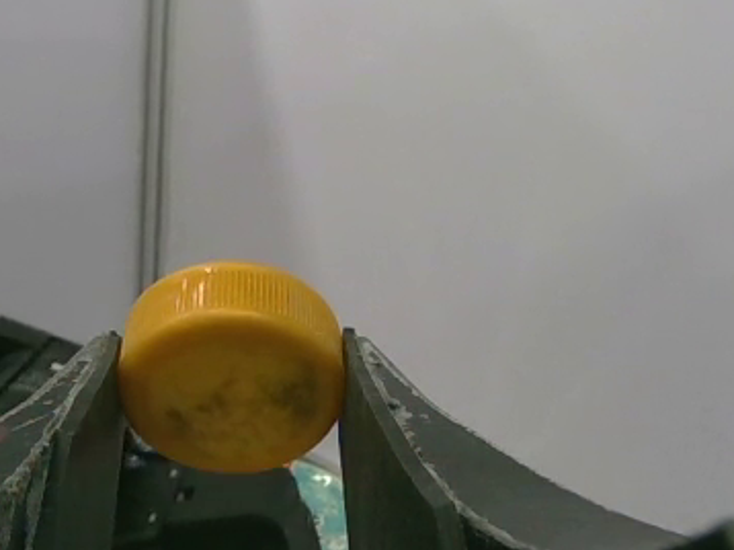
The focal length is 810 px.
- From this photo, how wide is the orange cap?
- ~3.6 centimeters.
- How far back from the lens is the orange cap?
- ~13.0 centimeters.
